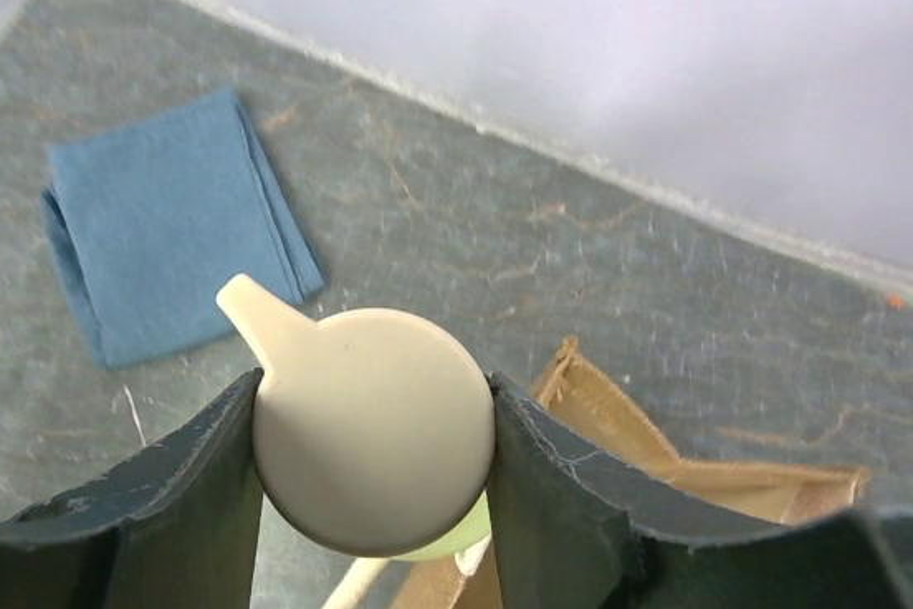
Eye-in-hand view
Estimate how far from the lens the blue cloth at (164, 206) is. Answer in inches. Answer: 23.1 inches.
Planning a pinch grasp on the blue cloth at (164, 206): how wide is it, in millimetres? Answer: 217 millimetres.
